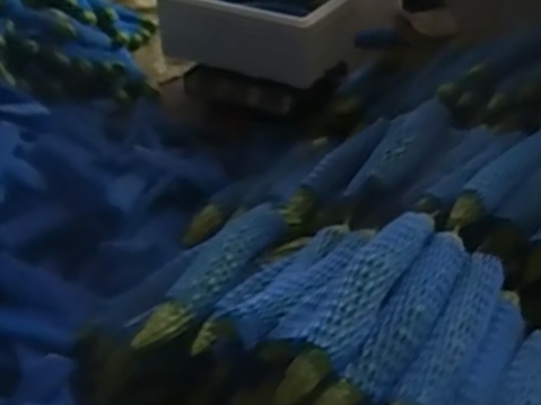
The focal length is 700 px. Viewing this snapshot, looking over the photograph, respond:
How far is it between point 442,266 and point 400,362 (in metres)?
0.13

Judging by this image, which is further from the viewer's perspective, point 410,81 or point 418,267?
point 410,81

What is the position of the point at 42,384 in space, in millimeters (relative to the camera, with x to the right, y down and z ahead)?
(-292, 233, 917)

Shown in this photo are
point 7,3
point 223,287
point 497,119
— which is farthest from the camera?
point 7,3

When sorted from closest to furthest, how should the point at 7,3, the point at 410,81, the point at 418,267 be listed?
the point at 418,267 < the point at 410,81 < the point at 7,3

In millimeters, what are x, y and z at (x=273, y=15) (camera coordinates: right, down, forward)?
(7, -390, 1461)

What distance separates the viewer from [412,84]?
138.5 centimetres

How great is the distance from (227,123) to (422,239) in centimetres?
84.2

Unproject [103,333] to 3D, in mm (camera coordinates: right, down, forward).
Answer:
(-223, 175, 953)

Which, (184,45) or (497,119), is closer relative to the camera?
(497,119)

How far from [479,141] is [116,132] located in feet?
2.36

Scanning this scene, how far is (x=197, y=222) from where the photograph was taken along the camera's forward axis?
120.5cm

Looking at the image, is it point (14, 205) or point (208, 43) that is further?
point (208, 43)

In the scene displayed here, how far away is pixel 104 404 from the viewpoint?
34.39 inches

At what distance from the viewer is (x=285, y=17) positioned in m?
1.42

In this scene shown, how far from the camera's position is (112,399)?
2.851 ft

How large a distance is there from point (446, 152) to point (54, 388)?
635 millimetres

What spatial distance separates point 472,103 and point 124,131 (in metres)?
0.67

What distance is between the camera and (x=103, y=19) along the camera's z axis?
180.2 cm

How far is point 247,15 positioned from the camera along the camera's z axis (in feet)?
4.73

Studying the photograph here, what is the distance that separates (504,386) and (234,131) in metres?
0.96

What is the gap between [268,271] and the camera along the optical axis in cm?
90.8

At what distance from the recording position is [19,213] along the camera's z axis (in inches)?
44.08
